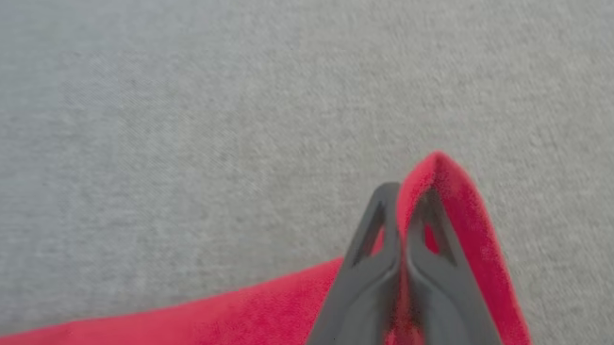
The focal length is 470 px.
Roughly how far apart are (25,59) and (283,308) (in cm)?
15.1

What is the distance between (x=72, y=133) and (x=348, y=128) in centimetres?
9.6

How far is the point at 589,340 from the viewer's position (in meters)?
0.117

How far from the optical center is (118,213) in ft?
0.530

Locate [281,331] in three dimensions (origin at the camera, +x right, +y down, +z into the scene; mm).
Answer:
(-7, 44, 130)

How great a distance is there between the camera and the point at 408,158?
0.156 meters

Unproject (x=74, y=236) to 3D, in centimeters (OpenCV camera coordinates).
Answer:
(-6.9, 2.0, 16.0)

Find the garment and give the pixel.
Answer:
[466,205]

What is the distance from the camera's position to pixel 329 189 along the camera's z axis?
15.4 centimetres

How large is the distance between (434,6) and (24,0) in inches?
7.17

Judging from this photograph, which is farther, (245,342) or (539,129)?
(539,129)

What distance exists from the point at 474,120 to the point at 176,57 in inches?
4.69

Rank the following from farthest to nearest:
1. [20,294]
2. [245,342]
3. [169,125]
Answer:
[169,125], [20,294], [245,342]

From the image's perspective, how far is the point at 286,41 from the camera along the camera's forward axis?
0.196m

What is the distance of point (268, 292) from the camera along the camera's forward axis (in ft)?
0.451

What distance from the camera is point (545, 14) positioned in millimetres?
191

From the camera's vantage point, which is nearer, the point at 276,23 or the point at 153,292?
the point at 153,292

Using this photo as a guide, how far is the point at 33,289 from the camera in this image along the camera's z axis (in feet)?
0.500
